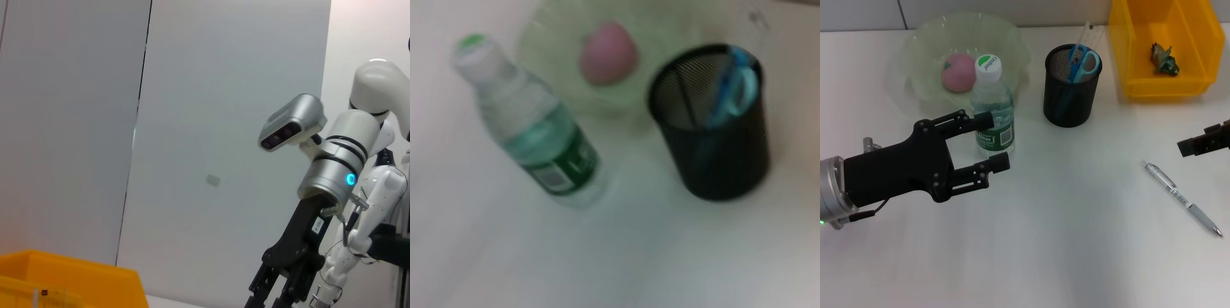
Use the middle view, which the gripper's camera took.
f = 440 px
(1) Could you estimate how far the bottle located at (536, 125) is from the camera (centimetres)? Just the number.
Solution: 33.0
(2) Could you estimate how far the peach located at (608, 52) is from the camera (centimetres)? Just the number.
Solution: 45.6
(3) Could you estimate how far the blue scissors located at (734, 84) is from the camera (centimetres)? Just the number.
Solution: 32.1
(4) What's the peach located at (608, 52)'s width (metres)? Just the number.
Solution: 0.065
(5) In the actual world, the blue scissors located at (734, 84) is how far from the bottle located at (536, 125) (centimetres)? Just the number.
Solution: 14.8
